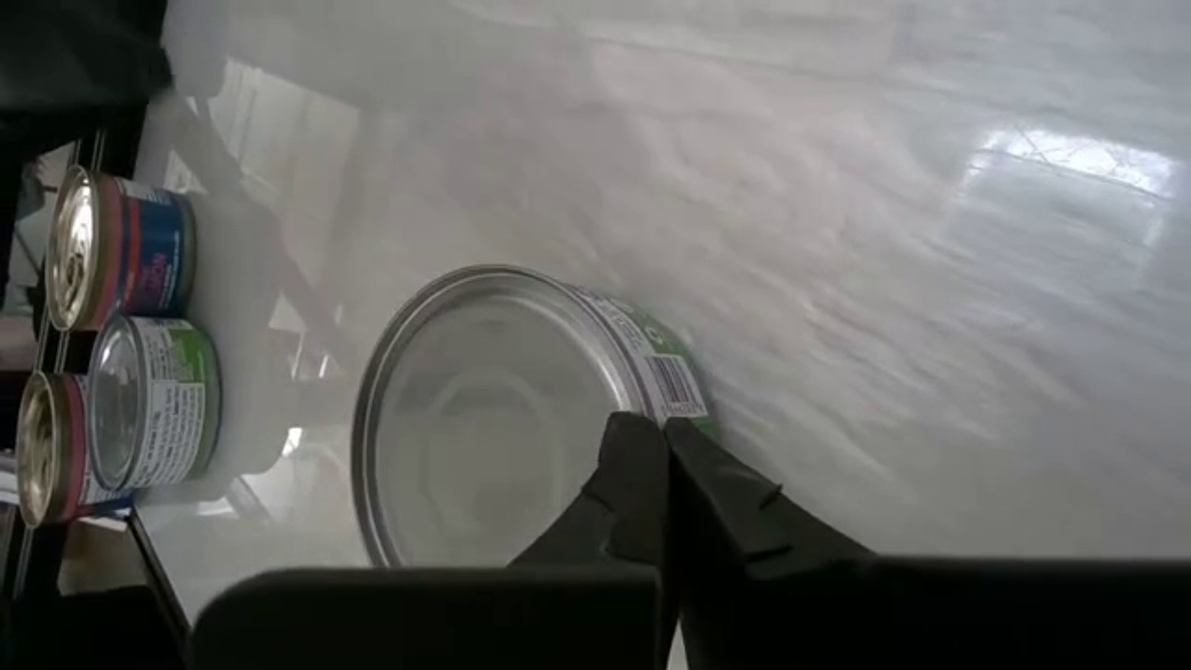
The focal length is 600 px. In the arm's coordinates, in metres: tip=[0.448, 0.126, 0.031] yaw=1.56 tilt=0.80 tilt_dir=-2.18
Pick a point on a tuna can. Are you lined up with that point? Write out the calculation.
Tuna can: pixel (60, 492)
Going straight down, the gripper lands at: (742, 427)
Error right in the picture ≈ -0.361 m
Error up in the picture ≈ -0.052 m
Picture right, in the arm's axes = (cos(yaw), sin(yaw)) = (cos(1.56), sin(1.56)) = (0.011, 1.000)
Picture up, in the arm's axes = (-sin(yaw), cos(yaw)) = (-1.000, 0.011)
Move = error right × picture right + error up × picture up = -0.361 × (0.011, 1.000) + (-0.052) × (-1.000, 0.011) = (0.048, -0.362) m
Goal = tip + move = (0.448, 0.126) + (0.048, -0.362) = (0.496, -0.236) m
Length of the move = √(0.048² + (-0.362)²) = 0.365 m
Lined up (within 0.02 m)? 0.365 ≥ 0.02, so no
